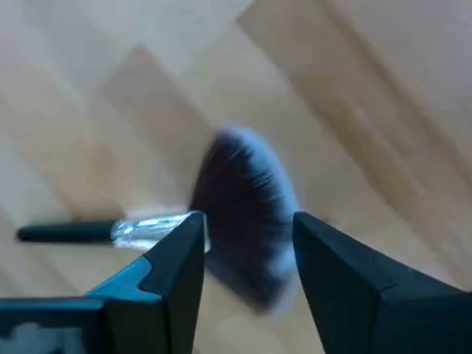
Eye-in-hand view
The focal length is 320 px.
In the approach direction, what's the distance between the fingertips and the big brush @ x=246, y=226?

0.013 m more.

